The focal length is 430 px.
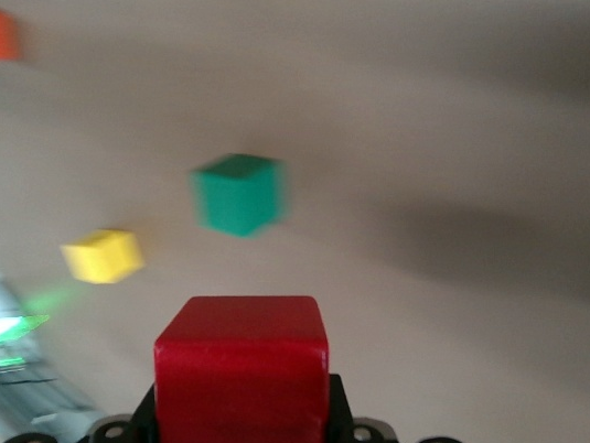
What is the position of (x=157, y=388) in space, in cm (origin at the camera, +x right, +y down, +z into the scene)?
(-4.1, 4.9, 12.2)

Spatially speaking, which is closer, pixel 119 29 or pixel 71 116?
pixel 119 29

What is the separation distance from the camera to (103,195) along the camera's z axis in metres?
0.51

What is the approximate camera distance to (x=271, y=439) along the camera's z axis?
0.403 ft

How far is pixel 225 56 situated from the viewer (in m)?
0.33

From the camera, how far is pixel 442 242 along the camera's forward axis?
0.961 ft

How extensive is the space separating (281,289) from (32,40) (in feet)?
1.26

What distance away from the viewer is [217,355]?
122 mm

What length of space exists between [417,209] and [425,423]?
0.20m

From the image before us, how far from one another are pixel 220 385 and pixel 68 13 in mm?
428

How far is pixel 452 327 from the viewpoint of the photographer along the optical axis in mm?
316

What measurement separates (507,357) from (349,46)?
9.38 inches

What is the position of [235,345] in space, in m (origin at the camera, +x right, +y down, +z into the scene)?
(-0.017, 0.036, 0.122)

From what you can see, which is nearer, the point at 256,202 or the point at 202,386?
the point at 202,386

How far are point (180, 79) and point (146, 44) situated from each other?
0.149 ft

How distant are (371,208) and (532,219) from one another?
0.10 meters

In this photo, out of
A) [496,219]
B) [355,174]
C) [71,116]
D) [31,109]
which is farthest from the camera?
[31,109]

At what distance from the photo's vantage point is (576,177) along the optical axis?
0.23 meters

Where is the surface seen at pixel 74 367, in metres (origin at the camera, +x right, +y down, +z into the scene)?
(-0.456, 0.302, 0.850)

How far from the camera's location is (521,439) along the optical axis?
1.053 feet

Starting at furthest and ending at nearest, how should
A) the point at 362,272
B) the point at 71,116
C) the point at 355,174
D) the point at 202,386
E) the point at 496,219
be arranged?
the point at 71,116, the point at 362,272, the point at 355,174, the point at 496,219, the point at 202,386

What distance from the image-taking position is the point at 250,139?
34.9 cm
